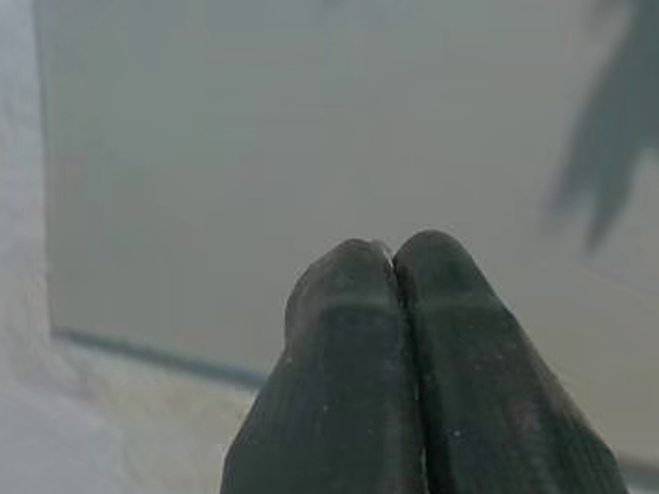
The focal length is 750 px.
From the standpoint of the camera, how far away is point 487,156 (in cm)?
17.7

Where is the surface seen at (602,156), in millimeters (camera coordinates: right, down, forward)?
(61, -20, 170)

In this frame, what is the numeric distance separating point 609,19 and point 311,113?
71 millimetres

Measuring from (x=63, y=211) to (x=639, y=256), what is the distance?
157mm

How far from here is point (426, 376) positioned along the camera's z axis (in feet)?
0.231

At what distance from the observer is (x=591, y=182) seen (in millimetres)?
172

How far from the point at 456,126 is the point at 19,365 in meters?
0.163

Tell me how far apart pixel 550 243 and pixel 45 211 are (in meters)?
0.144

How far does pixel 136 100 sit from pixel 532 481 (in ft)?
0.549

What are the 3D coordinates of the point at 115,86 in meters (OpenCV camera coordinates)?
(-0.058, -0.043, 0.202)

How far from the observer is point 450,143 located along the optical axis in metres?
0.179

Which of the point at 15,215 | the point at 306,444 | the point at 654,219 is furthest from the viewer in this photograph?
the point at 15,215

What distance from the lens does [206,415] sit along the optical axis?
231 millimetres

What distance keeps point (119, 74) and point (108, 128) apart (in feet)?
0.051

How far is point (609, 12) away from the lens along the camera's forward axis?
159mm

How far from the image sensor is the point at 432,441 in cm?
6.5

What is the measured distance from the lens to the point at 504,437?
6.3cm

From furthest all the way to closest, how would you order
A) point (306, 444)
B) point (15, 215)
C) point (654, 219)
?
1. point (15, 215)
2. point (654, 219)
3. point (306, 444)

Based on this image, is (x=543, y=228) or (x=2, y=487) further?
(x=2, y=487)

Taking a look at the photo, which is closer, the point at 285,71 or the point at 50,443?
the point at 285,71

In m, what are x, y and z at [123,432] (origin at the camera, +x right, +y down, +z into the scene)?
(-0.066, 0.059, 0.244)

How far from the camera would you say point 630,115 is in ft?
0.541
